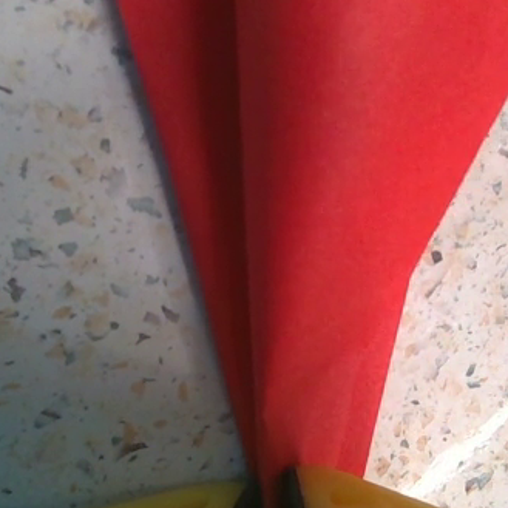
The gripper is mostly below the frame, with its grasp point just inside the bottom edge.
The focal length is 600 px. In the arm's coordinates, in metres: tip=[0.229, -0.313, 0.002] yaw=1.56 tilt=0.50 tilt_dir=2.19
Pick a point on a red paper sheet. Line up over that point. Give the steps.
Red paper sheet: at (332, 51)
Going straight down, the gripper lands at: (262, 494)
Error right in the image ~ 0.004 m
Error up in the image ~ 0.064 m
Image right, in the arm's axes = (cos(yaw), sin(yaw)) = (cos(1.56), sin(1.56)) = (0.011, 1.000)
Image up, in the arm's axes = (-sin(yaw), cos(yaw)) = (-1.000, 0.011)
Move = error right * image right + error up * image up = 0.004 * (0.011, 1.000) + 0.064 * (-1.000, 0.011) = (-0.064, 0.005) m
Goal = tip + move = (0.229, -0.313) + (-0.064, 0.005) = (0.165, -0.308) m
Length of the move = sqrt((-0.064)**2 + 0.005**2) = 0.064 m
Lined up before the move (within 0.02 m)? 0.064 >= 0.02, so no
